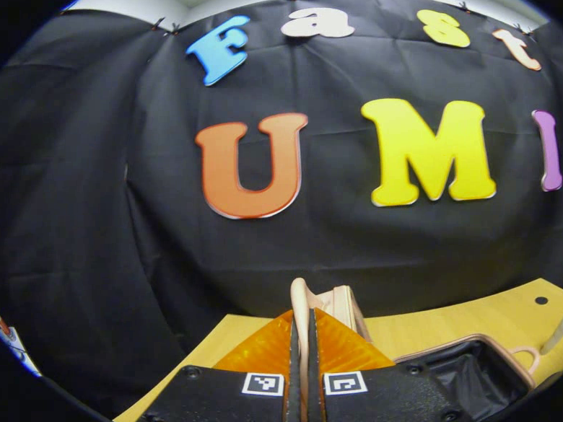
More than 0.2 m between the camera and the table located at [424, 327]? Yes.
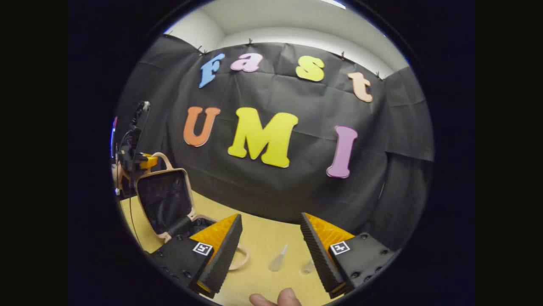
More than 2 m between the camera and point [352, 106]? No.
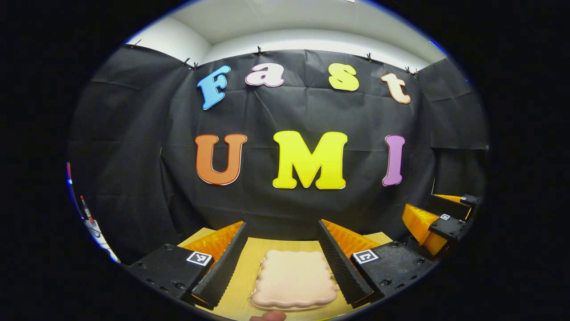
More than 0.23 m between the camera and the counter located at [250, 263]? Yes.
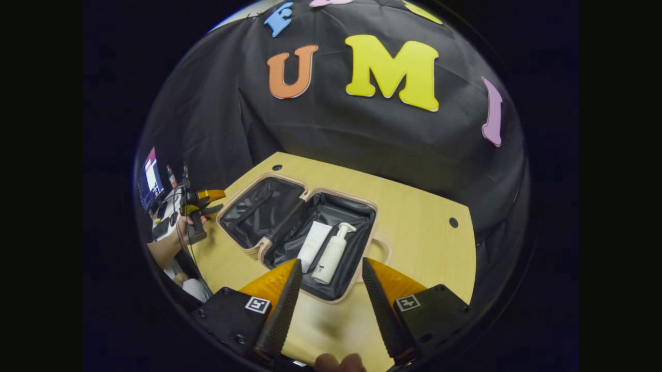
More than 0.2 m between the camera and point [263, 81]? Yes.
